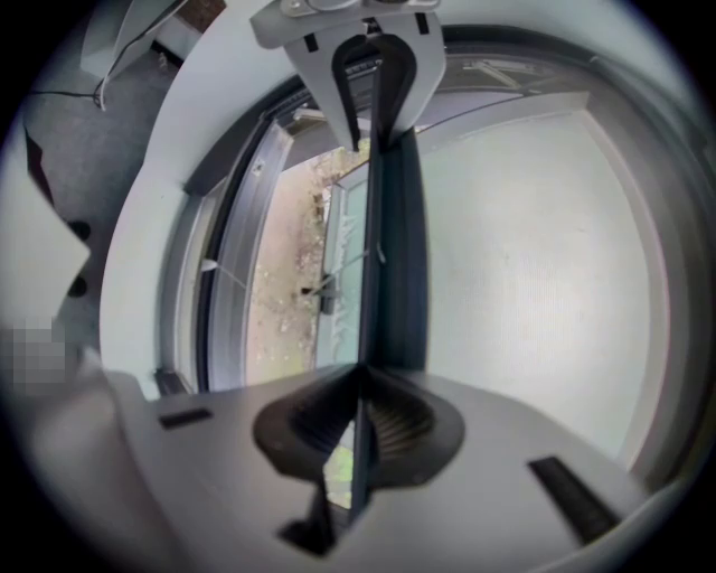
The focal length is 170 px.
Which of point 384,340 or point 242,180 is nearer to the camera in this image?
point 384,340

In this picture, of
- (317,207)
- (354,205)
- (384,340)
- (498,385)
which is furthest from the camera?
(317,207)

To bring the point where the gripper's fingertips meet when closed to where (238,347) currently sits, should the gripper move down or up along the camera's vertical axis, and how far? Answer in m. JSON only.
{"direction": "down", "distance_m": 0.081}

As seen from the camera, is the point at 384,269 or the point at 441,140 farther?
the point at 441,140

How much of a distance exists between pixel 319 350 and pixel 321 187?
1.903 meters

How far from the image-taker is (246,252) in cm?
31.3

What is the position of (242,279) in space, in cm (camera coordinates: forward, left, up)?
(30.5, 24.6, 0.6)

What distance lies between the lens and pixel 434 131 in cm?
30.8

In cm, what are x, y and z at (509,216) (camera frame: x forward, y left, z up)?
(23.2, -26.3, 11.7)

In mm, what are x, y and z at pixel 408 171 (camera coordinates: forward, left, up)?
(128, -41, 95)

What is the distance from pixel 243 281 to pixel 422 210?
0.352 metres

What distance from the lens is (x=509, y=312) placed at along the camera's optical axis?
0.715ft

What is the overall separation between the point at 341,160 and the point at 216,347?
266.7 cm

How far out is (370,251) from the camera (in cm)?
12.0

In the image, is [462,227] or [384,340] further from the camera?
[462,227]

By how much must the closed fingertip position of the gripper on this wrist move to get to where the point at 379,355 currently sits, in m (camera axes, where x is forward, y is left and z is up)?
(0.005, -0.020, 0.002)

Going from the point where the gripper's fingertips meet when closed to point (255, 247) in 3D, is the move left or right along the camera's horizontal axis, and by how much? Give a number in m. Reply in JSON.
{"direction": "left", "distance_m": 0.229}

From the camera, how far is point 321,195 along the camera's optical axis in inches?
70.40

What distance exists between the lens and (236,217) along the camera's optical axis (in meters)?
0.258

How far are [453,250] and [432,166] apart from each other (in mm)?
232

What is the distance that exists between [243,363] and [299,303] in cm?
126.2

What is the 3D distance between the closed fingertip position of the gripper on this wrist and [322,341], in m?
0.389

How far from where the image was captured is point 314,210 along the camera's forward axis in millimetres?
1702

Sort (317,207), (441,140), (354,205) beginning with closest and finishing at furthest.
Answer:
(441,140) → (354,205) → (317,207)

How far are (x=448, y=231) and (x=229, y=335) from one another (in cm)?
47.7

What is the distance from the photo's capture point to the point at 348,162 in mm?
2226

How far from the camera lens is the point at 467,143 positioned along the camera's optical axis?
0.961 ft
